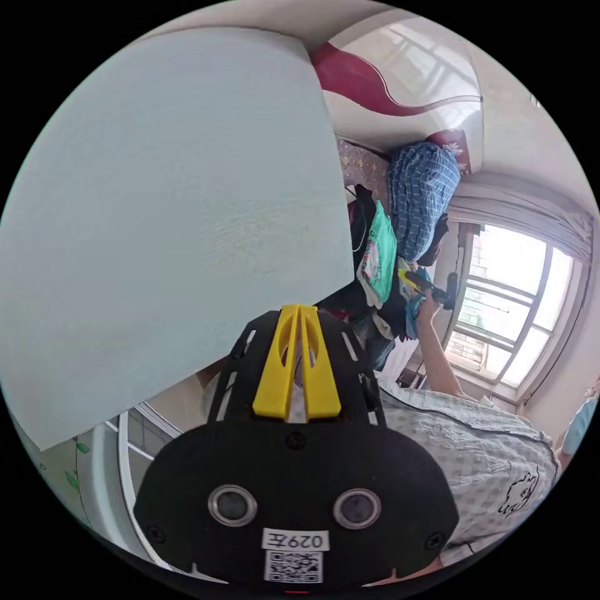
- depth check: the surface at (x=375, y=314) vs the surface at (x=347, y=399), which is farther
- the surface at (x=375, y=314)
- The surface at (x=199, y=339) and the surface at (x=265, y=308): how much farther off is the second one? Don't use digits.
- five centimetres
- How far is the surface at (x=295, y=184) from where the picture was taken? Don't use digits.
- twenty-two centimetres
